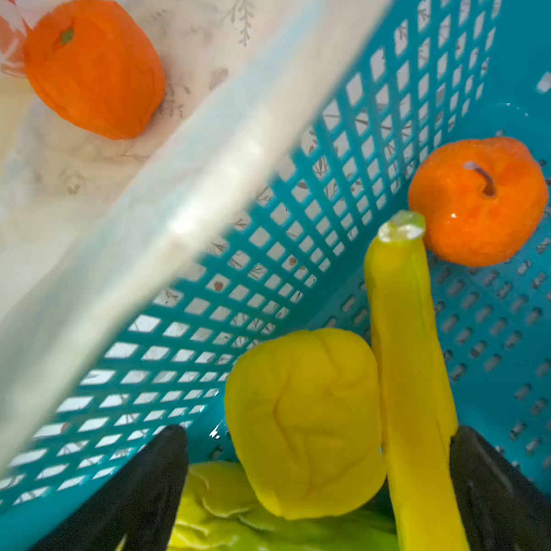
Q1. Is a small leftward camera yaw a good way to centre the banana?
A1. No.

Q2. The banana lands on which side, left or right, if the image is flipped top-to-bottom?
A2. Right.

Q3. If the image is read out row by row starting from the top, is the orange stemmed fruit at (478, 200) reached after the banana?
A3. No.

